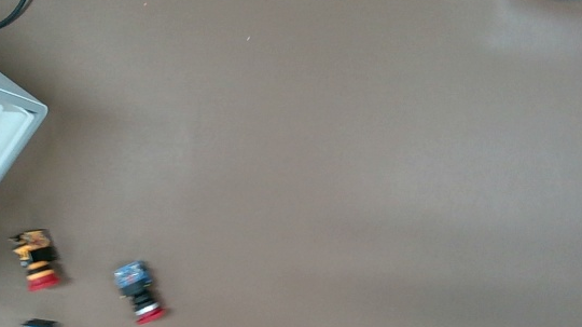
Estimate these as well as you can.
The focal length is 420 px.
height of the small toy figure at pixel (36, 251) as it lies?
approximately 3.5 centimetres
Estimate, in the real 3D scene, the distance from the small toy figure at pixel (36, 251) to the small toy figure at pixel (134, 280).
approximately 13.0 centimetres
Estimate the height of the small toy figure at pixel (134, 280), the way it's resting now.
approximately 3.1 centimetres
